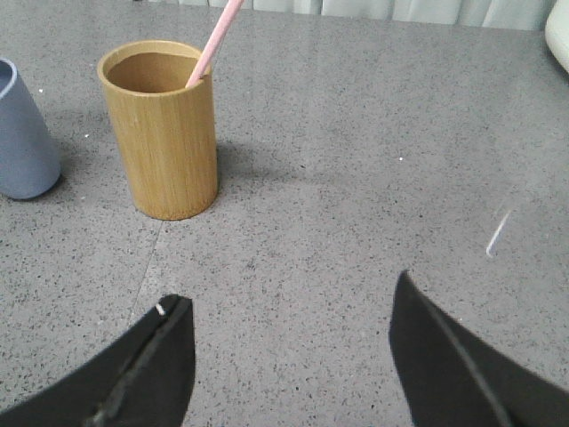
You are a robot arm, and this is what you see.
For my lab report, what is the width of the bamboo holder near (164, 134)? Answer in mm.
77 millimetres
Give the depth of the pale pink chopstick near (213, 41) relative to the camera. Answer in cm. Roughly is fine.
29 centimetres
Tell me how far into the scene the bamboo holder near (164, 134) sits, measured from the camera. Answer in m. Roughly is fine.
0.33 metres
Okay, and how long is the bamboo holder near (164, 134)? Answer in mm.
150 millimetres
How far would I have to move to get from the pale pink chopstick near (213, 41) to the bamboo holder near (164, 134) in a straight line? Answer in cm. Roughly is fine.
8 centimetres
